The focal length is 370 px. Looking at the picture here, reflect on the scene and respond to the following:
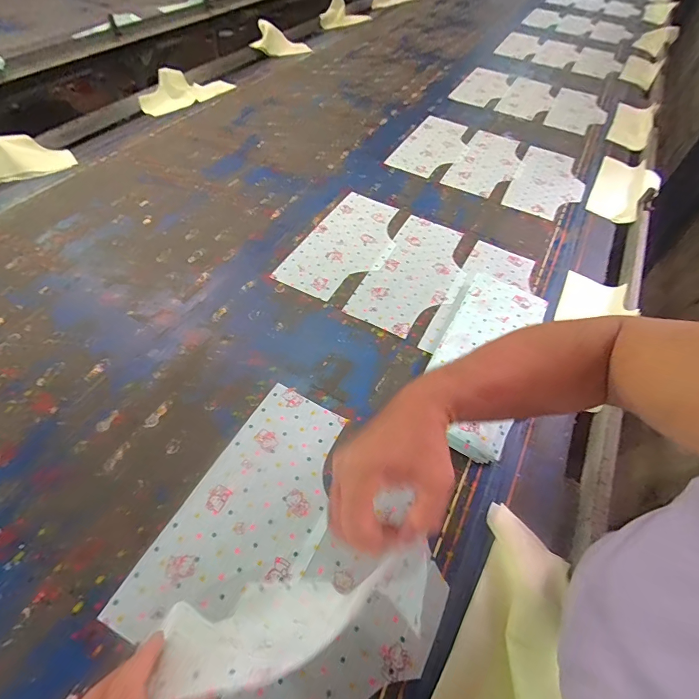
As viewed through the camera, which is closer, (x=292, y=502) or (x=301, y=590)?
(x=301, y=590)

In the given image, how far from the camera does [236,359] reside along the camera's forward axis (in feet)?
1.945

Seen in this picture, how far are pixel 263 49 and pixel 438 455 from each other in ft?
5.378

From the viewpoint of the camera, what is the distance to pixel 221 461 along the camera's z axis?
49.9 cm

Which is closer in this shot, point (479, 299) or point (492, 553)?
point (492, 553)

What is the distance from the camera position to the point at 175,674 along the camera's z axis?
291 millimetres

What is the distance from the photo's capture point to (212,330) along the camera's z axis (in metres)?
0.622

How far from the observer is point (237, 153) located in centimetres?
95.2

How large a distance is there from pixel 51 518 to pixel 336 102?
127.6 centimetres

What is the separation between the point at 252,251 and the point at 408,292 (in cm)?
31.8

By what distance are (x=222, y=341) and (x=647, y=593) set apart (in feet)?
1.870

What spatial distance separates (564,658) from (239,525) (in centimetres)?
35.2

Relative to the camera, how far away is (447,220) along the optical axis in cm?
84.6

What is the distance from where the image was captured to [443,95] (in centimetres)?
124.1

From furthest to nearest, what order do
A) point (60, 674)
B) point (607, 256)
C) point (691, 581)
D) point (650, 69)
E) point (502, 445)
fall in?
point (650, 69) → point (607, 256) → point (502, 445) → point (60, 674) → point (691, 581)

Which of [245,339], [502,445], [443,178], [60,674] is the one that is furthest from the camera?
[443,178]

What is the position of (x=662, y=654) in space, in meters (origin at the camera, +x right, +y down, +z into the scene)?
(0.197, 0.193, 0.237)

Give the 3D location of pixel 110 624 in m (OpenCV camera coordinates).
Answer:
(-0.250, 0.288, 0.392)

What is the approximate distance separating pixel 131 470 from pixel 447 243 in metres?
0.686

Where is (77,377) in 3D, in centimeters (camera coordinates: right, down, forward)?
(-40.4, 4.2, 55.8)

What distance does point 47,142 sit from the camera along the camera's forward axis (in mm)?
946

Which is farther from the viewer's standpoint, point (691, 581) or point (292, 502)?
point (292, 502)

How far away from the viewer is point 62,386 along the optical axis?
1.799 feet
